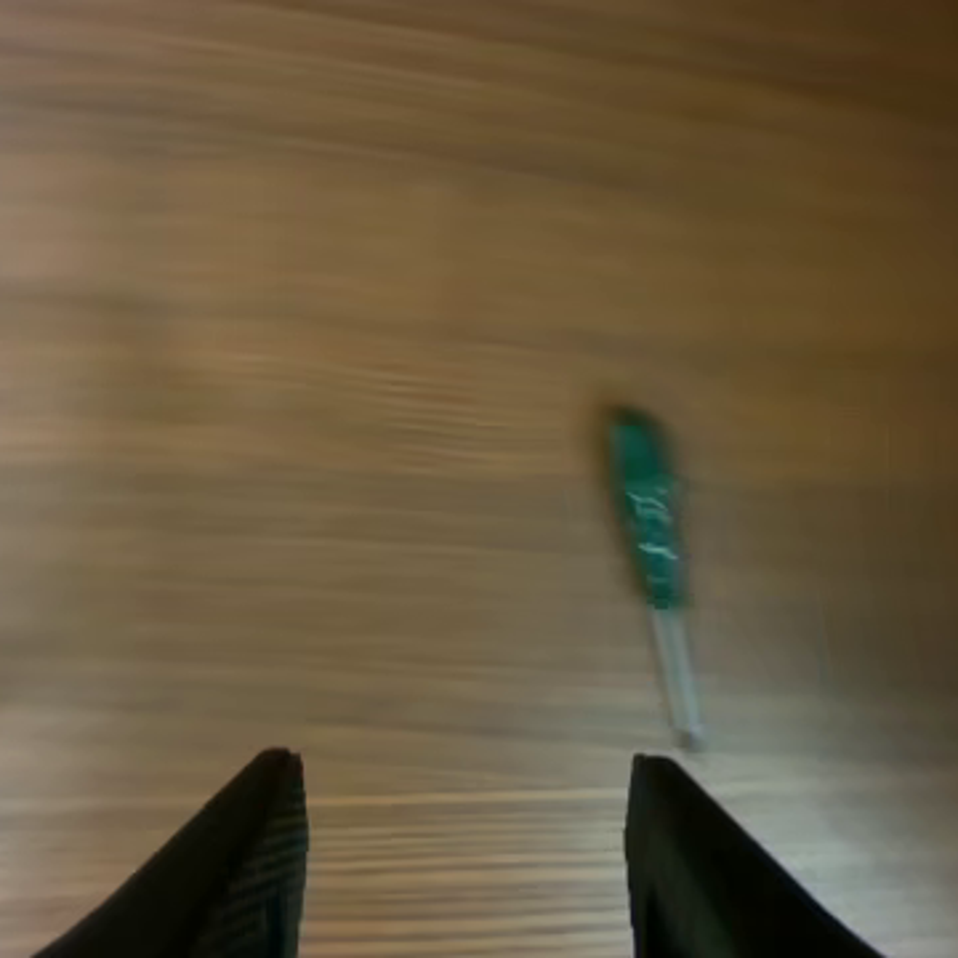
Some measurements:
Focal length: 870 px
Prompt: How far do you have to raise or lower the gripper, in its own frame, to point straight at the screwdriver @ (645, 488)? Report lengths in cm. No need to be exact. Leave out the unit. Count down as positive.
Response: 6

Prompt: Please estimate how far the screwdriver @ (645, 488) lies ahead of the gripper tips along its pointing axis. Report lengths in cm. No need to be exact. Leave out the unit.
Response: 21

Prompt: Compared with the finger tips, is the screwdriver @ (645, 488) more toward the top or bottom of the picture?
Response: top

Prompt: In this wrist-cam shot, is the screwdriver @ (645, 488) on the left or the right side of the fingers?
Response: right

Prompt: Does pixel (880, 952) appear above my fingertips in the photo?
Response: no

